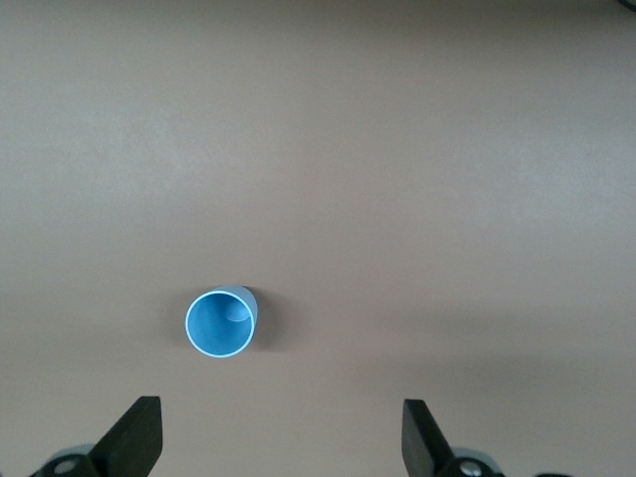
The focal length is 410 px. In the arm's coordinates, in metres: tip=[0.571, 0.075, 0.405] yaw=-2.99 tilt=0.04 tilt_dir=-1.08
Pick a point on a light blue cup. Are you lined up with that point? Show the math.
Light blue cup: pixel (221, 317)
Where the gripper would land: (306, 278)
Gap right in the image ≈ -0.116 m
Gap up in the image ≈ -0.049 m
Image right, in the arm's axes = (cos(yaw), sin(yaw)) = (cos(-2.99), sin(-2.99)) = (-0.989, -0.151)
Image up, in the arm's axes = (-sin(yaw), cos(yaw)) = (0.151, -0.989)
Move = gap right * image right + gap up * image up = -0.116 * (-0.989, -0.151) + (-0.049) * (0.151, -0.989) = (0.107, 0.066) m
Target = tip + move = (0.571, 0.075) + (0.107, 0.066) = (0.678, 0.141) m
Length of the move = sqrt(0.107^2 + 0.066^2) = 0.126 m
Lined up (within 0.02 m)? 0.126 >= 0.02, so no
